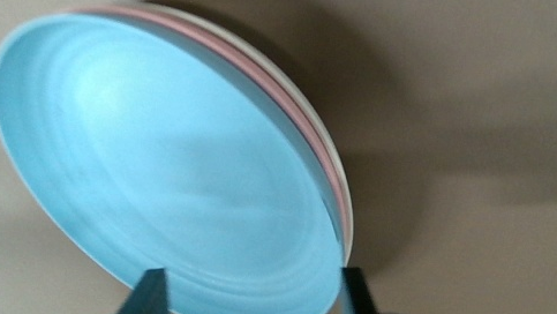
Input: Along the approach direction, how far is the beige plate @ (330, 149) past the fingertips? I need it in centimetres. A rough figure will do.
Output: 2cm
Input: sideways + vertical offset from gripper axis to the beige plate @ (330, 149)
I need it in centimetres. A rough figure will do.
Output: Right 3cm; up 5cm
